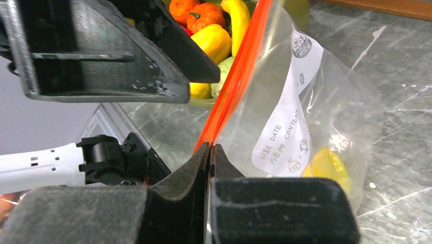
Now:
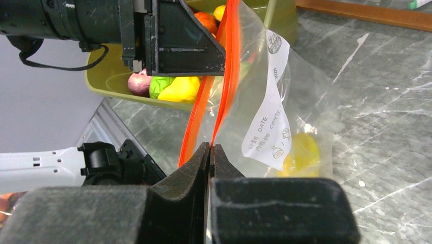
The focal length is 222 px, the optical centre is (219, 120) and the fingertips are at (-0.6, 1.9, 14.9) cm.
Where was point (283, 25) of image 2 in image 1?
[294, 16]
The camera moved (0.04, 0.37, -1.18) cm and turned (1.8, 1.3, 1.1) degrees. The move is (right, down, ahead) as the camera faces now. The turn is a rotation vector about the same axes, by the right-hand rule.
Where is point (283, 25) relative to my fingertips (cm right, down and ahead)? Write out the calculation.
Same point in image 1: (294, 16)
Lens distortion: small
Corrected for the turn = (294, 16) rotated by (-1.8, -1.3, -1.1) degrees = (286, 24)
Disparity in x = 286 - 283 = 3 px, too small to triangulate
Depth by eye ~ 30.7 cm
Right of the camera ~ 8.9 cm
Down from the camera ~ -13.4 cm
Offset = (right, down, depth) - fingertips = (8.9, -13.4, 30.7) - (-0.6, 1.9, 14.9) = (9.5, -15.3, 15.8) cm
Between the fingers? no
